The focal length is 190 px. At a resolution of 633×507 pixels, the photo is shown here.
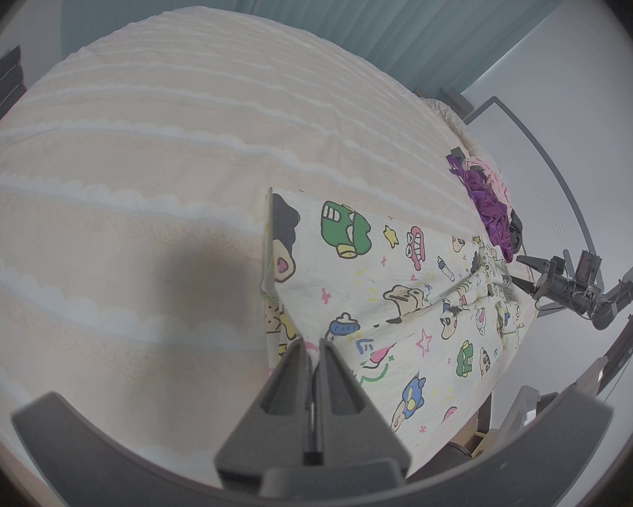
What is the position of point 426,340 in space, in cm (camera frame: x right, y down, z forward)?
(9.6, 7.6, 14.2)

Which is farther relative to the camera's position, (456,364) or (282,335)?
(456,364)

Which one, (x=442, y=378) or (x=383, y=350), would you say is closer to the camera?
(x=383, y=350)

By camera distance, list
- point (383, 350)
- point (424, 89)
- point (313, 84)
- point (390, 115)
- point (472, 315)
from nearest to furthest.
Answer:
point (383, 350)
point (472, 315)
point (313, 84)
point (390, 115)
point (424, 89)

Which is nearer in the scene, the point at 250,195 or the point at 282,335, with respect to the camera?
the point at 282,335

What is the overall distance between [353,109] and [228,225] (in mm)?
327

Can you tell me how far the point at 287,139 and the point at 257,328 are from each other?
180mm

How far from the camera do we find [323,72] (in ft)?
1.061

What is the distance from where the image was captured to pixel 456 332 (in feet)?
0.557

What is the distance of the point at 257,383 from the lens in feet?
0.306

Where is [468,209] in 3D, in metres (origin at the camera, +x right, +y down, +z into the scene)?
(0.386, -0.107, 0.389)

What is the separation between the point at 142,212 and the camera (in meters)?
0.093

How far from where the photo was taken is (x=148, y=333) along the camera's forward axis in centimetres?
7.6

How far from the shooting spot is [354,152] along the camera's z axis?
0.223 metres

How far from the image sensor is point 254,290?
0.112m

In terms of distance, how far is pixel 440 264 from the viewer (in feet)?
0.673

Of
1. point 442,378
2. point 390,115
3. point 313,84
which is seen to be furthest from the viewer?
point 390,115

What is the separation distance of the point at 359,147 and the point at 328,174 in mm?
99

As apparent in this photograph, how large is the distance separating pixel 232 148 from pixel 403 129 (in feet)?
1.404

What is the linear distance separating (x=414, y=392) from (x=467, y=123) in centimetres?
182.7

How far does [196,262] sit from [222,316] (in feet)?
0.118

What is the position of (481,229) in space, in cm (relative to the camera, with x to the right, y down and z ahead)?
(43.2, -5.8, 39.4)

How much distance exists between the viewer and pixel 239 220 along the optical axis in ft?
0.405
